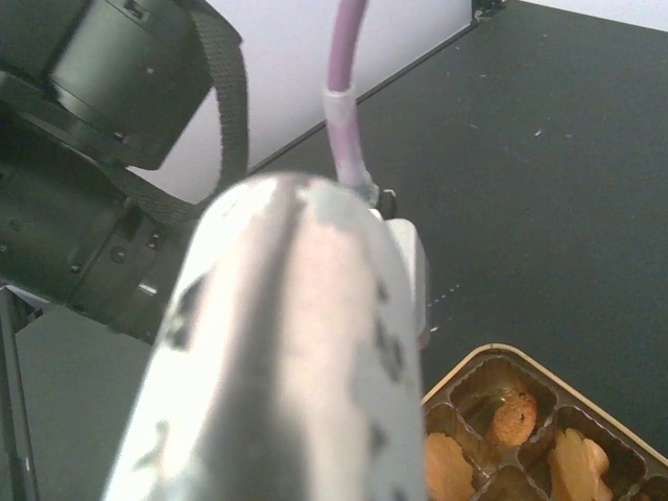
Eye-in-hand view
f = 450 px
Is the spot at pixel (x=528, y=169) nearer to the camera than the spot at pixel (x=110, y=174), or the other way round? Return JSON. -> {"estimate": "spot at pixel (x=110, y=174)"}
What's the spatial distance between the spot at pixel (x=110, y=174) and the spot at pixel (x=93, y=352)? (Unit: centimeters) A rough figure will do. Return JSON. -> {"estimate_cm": 31}
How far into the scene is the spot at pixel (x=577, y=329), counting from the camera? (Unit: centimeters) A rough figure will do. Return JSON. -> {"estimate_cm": 31}
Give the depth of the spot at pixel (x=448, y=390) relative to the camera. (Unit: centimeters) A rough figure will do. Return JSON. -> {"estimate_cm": 26}
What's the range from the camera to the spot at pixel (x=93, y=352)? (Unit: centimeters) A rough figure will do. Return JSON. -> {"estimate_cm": 40}
